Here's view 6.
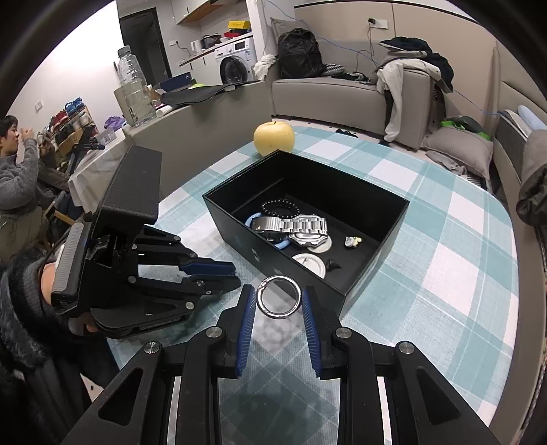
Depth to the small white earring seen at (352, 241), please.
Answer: Approx. 22.2 cm
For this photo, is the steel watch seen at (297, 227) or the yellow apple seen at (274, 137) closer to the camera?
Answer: The steel watch
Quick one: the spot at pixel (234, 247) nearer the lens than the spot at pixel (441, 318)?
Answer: No
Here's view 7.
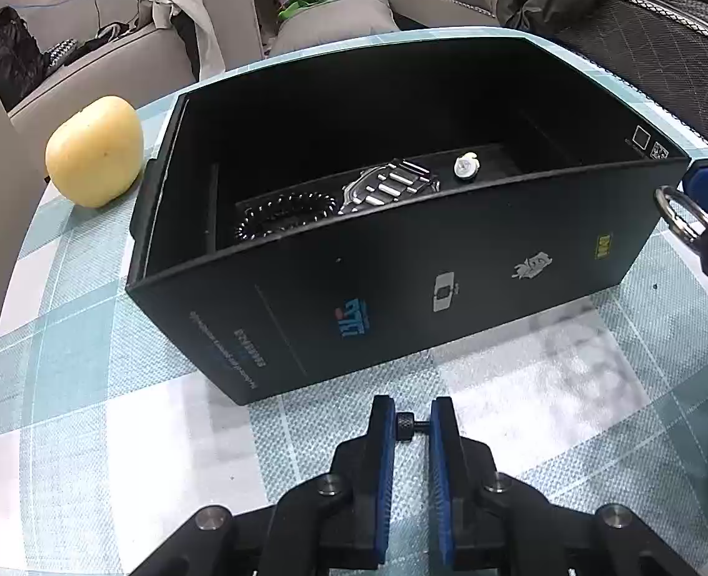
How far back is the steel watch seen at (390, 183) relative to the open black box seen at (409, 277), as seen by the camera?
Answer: Approx. 6.5 cm
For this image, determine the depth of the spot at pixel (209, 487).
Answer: Approx. 11.7 cm
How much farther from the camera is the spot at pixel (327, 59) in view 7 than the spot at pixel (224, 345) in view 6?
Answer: 7.9 cm
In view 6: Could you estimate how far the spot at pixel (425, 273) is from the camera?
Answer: Approx. 19.3 cm
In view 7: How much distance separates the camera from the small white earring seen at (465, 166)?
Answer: Approx. 18.6 cm
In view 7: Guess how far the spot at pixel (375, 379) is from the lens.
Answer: Approx. 13.5 cm
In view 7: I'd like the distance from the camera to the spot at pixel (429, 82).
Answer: Approx. 17.2 cm
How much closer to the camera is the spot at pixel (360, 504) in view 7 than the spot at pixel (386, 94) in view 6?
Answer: 78.8 cm
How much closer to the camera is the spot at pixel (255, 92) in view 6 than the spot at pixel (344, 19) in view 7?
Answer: 67.5 cm
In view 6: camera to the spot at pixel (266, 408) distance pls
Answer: Approx. 13.3 cm
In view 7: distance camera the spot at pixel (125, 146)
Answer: Approx. 21.0 cm
